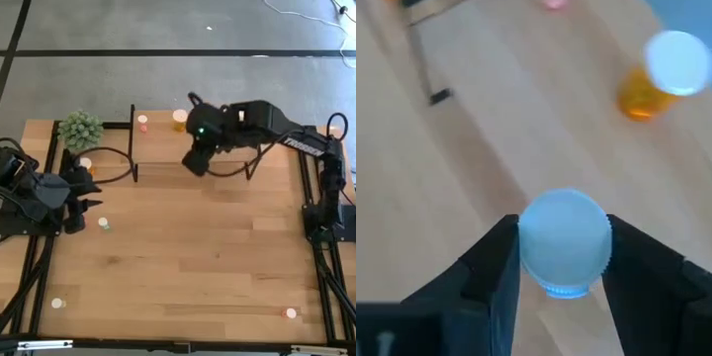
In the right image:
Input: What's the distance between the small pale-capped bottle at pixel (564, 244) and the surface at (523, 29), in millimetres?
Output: 250 millimetres
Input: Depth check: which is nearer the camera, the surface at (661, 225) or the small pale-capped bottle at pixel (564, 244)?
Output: the small pale-capped bottle at pixel (564, 244)
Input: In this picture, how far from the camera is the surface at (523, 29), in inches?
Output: 11.7 inches
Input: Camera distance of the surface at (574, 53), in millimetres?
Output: 300 millimetres
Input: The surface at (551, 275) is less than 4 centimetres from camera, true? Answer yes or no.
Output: no
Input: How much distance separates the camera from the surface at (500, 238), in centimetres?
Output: 8.7 centimetres
